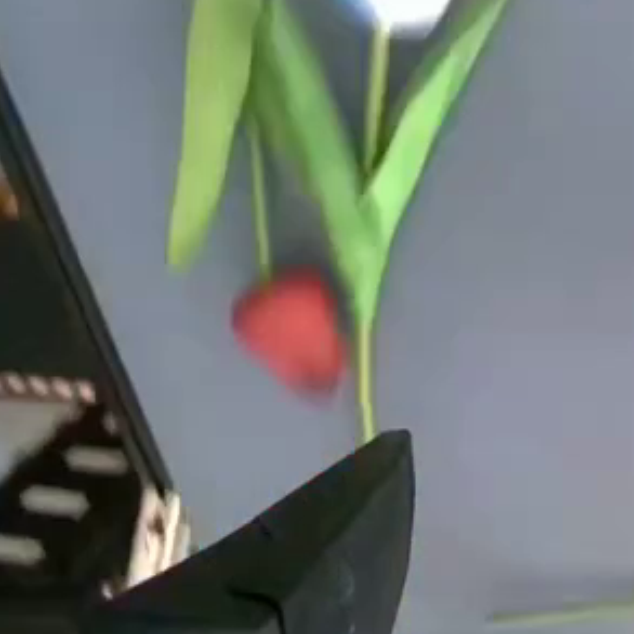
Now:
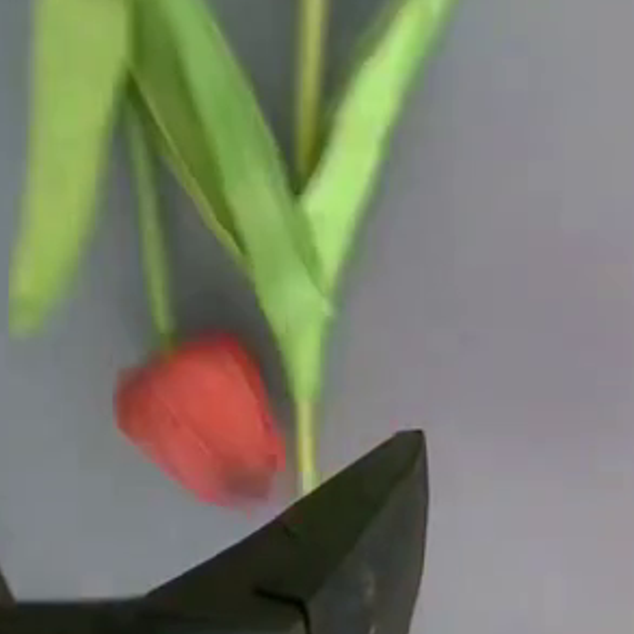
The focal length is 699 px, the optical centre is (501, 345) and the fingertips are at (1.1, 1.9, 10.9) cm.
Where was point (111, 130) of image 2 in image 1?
[235, 134]
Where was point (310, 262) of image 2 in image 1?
[372, 228]
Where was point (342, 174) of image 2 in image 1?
[399, 167]
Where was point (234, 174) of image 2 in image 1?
[320, 168]
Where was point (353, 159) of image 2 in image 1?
[407, 158]
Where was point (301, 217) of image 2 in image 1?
[367, 200]
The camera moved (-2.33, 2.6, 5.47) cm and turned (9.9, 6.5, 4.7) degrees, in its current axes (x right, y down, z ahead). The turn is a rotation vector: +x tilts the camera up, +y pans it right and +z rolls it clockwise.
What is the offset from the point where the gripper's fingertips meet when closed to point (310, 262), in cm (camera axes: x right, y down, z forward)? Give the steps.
In image 1: (372, 228)
Lens distortion: small
Without the rotation = (372, 228) rotated by (-9.9, -6.5, -4.7) degrees = (286, 363)
Shift in y = 363 - 262 = 101 px
Pixels from centre = 363 - 345 = 18 px
Depth = (focal length * move down - pixels from centre * move ahead) / shift = (699 * 2.6 - 18 * 5.47) / 101 = (1817.4 - 98.46) / 101 = 1718.94 / 101 = 17.0 cm
Right of the camera = (x - centre x) * depth / focal length = (310 - 501) * 17.0 / 699 = -4.6 cm
Down from the camera = (y - centre y) * depth / focal length = (262 - 345) * 17.0 / 699 = -2.0 cm
Offset = (right, down, depth) - fingertips = (-4.6, -2.0, 17.0) - (1.1, 1.9, 10.9) = (-5.7, -3.9, 6.1) cm
Between the fingers? no
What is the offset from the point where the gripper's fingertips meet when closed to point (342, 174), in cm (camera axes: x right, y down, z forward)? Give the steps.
In image 1: (399, 167)
Lens distortion: small
Without the rotation = (399, 167) rotated by (-9.9, -6.5, -4.7) degrees = (311, 301)
Shift in y = 301 - 174 = 127 px
Pixels from centre = 301 - 345 = -44 px
Depth = (focal length * move down - pixels from centre * move ahead) / shift = (699 * 2.6 - (-44) * 5.47) / 127 = (1817.4 - (-240.68)) / 127 = 2058.08 / 127 = 16.2 cm
Right of the camera = (x - centre x) * depth / focal length = (342 - 501) * 16.2 / 699 = -3.7 cm
Down from the camera = (y - centre y) * depth / focal length = (174 - 345) * 16.2 / 699 = -4.0 cm
Offset = (right, down, depth) - fingertips = (-3.7, -4.0, 16.2) - (1.1, 1.9, 10.9) = (-4.8, -5.9, 5.3) cm
Between the fingers? no
